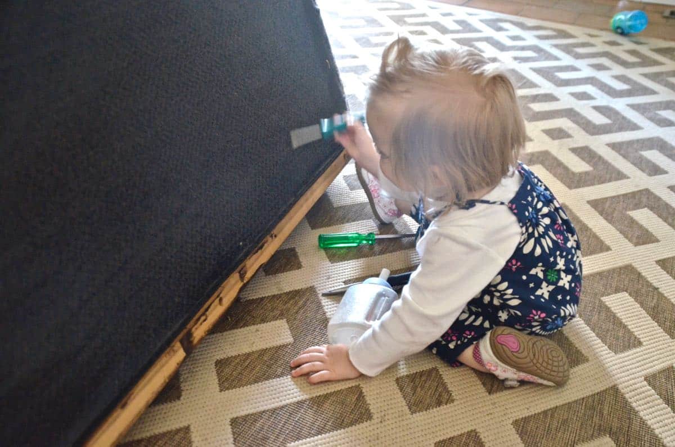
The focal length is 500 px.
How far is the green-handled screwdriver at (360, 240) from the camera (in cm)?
93.0
